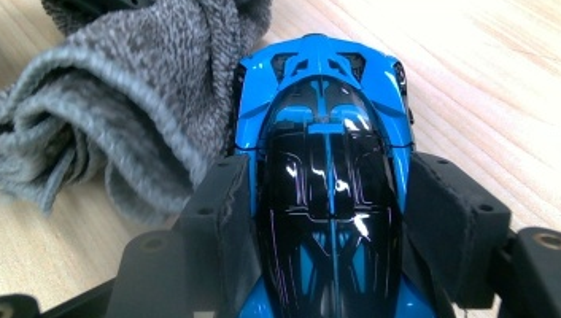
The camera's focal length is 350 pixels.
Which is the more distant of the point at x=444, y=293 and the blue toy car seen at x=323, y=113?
blue toy car seen at x=323, y=113
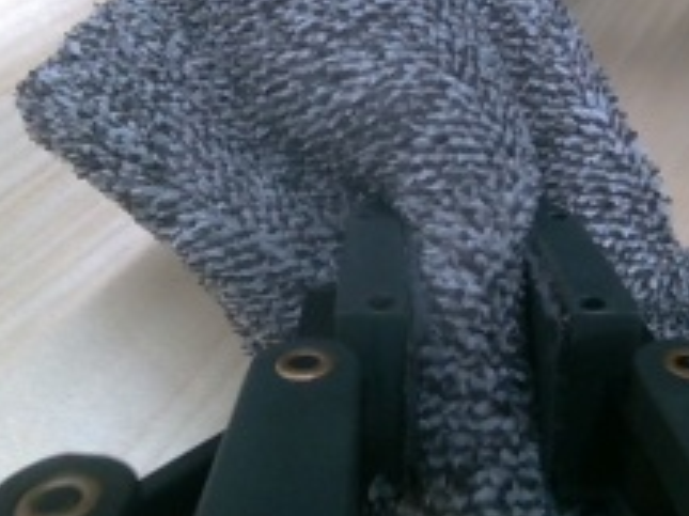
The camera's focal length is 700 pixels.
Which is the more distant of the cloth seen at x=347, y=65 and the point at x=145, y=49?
point at x=145, y=49
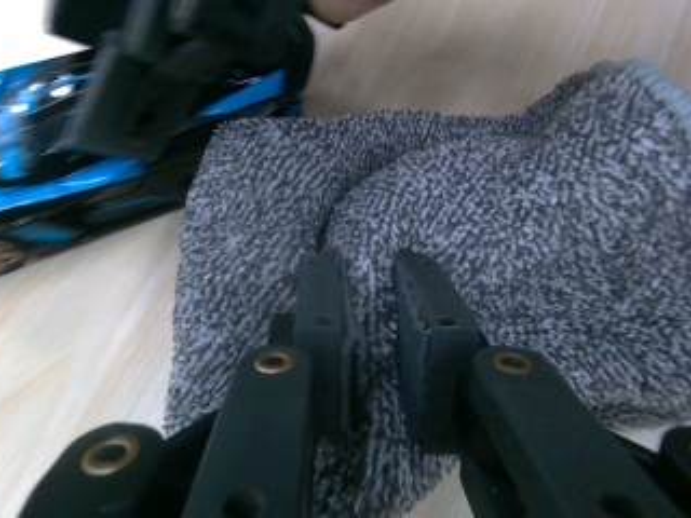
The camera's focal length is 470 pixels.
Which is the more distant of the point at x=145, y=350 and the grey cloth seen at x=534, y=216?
point at x=145, y=350
